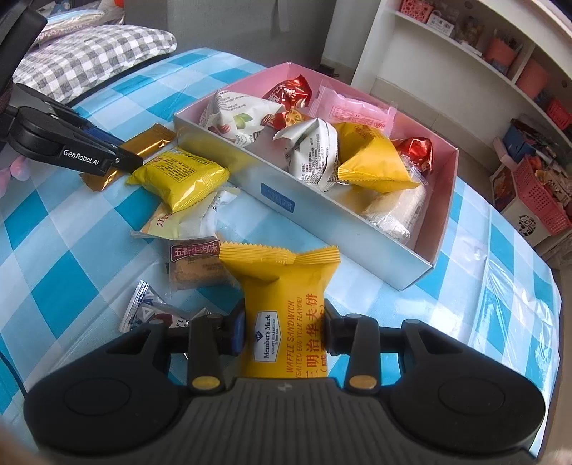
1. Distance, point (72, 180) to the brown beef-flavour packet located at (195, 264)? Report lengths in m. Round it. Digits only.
0.18
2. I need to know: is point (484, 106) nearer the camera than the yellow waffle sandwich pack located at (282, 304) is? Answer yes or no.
No.
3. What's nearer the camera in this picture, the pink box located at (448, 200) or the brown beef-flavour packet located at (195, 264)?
brown beef-flavour packet
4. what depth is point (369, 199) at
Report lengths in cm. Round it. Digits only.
24
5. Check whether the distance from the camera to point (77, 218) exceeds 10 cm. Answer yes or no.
Yes.
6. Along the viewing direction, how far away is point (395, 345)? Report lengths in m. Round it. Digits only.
0.09
